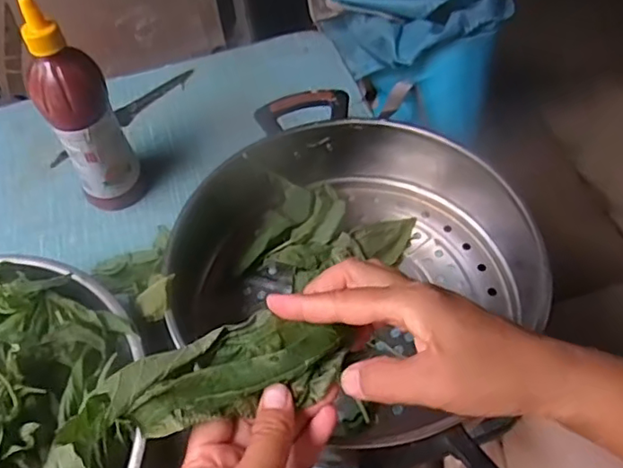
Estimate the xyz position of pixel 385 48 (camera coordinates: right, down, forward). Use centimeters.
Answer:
(13.3, -33.4, 103.0)

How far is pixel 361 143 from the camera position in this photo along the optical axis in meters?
0.61

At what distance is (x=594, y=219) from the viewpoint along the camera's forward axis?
1094 millimetres

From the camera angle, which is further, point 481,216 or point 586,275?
point 586,275

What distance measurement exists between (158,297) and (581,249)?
90.3 centimetres

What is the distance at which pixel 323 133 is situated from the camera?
580 mm

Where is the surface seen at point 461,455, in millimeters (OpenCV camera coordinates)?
(100, 148, 384)

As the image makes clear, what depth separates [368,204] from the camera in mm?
626

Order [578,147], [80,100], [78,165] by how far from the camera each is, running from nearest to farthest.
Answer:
[80,100] → [78,165] → [578,147]

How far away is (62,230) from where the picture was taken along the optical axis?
2.114 feet

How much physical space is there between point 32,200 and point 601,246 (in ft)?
3.16

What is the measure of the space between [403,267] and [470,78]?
0.59m

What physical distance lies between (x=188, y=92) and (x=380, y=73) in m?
0.58

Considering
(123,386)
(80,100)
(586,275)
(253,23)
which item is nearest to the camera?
(123,386)

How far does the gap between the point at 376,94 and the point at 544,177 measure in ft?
1.30

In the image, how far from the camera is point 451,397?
0.959ft

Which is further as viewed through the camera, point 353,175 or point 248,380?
point 353,175

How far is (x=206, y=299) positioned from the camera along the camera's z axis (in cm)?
56.9

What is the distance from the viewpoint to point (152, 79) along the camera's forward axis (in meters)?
0.80

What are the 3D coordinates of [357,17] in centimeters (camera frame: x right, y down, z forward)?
(8.6, -40.3, 106.5)

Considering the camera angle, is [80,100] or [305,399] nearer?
[305,399]

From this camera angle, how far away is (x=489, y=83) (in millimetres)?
1097

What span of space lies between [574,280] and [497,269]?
635 millimetres
